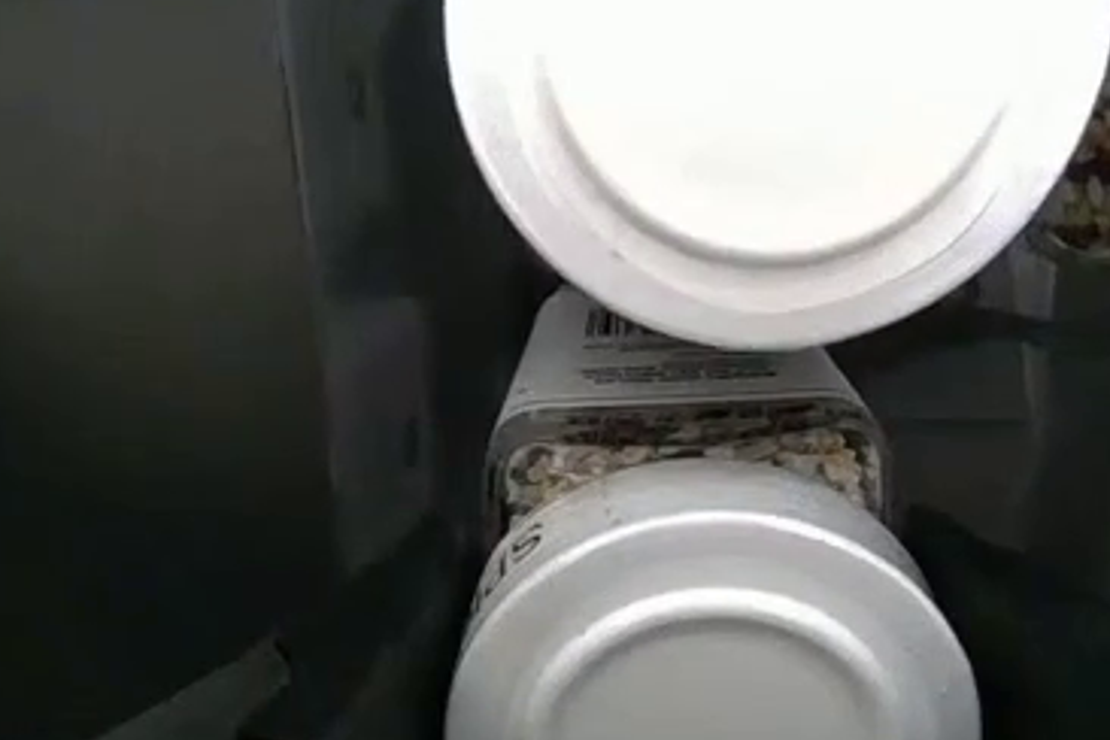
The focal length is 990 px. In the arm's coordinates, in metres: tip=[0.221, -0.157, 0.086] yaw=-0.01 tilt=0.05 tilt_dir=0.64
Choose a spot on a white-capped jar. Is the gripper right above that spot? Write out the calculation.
White-capped jar: at (780, 22)
Going straight down, the gripper lands at: (682, 564)
Offset right in the picture ≈ 0.002 m
Offset up in the picture ≈ 0.055 m
Picture right, in the arm's axes = (cos(yaw), sin(yaw)) = (cos(-0.01), sin(-0.01)) = (1.000, -0.010)
Picture up, in the arm's axes = (-sin(yaw), cos(yaw)) = (0.010, 1.000)
Move = offset right * picture right + offset up * picture up = 0.002 * (1.000, -0.010) + 0.055 * (0.010, 1.000) = (0.003, 0.055) m
Target = tip + move = (0.221, -0.157) + (0.003, 0.055) = (0.224, -0.102) m
Distance to move = sqrt(0.003^2 + 0.055^2) = 0.055 m
Lined up (within 0.02 m)? 0.055 >= 0.02, so no
